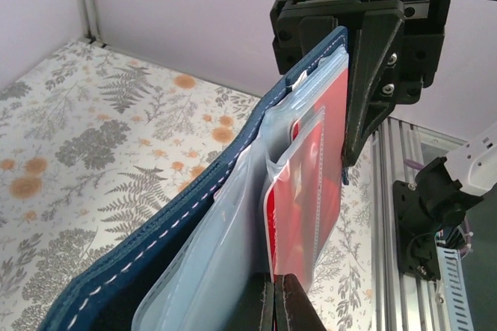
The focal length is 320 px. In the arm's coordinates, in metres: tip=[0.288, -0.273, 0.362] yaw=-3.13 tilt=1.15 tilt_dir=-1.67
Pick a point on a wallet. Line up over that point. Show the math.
Wallet: at (86, 325)
Spot straight below the gripper: below the picture
Offset right in the picture: about -0.040 m
Offset up in the picture: about -0.020 m (as if seen from straight overhead; perspective puts the point's pixel above the landing spot)
Picture right, in the arm's axes = (cos(yaw), sin(yaw)) = (cos(-3.13), sin(-3.13)) = (-1.000, -0.012)
Picture up, in the arm's axes = (-sin(yaw), cos(yaw)) = (0.012, -1.000)
Move = offset right * picture right + offset up * picture up = -0.040 * (-1.000, -0.012) + (-0.020) * (0.012, -1.000) = (0.040, 0.020) m
Goal = tip + move = (0.288, -0.273) + (0.040, 0.020) = (0.328, -0.253) m
Distance to move = sqrt(0.040^2 + 0.020^2) = 0.045 m
Already lined up (within 0.02 m)? 0.045 >= 0.02, so no
